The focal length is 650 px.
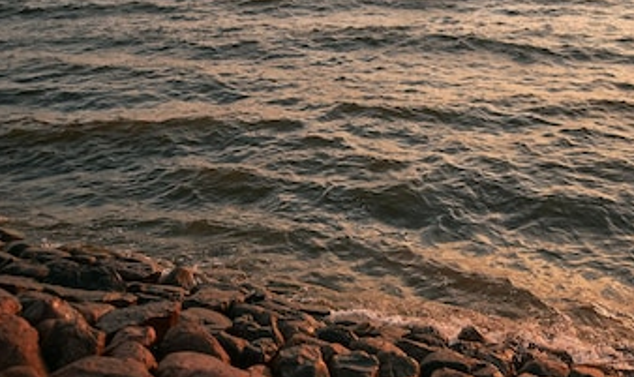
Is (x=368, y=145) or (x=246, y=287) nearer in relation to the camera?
(x=246, y=287)

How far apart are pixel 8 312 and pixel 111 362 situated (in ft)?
3.85

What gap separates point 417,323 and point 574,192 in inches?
149

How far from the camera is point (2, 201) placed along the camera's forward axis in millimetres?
9773

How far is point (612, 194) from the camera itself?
873cm

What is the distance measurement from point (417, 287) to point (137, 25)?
690 inches

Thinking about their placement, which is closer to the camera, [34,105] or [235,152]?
[235,152]

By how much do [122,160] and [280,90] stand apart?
433 centimetres

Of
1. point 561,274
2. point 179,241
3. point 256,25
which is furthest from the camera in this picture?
point 256,25

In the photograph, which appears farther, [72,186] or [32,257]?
[72,186]

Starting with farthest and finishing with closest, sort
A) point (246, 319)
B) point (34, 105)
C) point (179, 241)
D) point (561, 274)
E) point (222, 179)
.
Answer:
1. point (34, 105)
2. point (222, 179)
3. point (179, 241)
4. point (561, 274)
5. point (246, 319)

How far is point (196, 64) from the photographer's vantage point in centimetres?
1661

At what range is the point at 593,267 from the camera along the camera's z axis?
23.7 ft

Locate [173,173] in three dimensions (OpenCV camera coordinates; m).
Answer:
(-2.11, -0.25, 10.28)

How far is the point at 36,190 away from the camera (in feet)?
33.2

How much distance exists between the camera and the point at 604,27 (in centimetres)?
1994

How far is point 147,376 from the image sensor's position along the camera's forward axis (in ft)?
13.4

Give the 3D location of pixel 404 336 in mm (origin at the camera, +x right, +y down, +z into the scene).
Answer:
(784, 1304, 5889)

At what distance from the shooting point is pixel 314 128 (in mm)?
11861

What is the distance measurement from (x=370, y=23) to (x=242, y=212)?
1388 cm

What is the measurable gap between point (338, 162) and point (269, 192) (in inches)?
54.8

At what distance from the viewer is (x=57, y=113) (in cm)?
1323

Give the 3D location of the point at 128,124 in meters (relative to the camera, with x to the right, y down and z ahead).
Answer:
(-3.32, -1.17, 12.29)
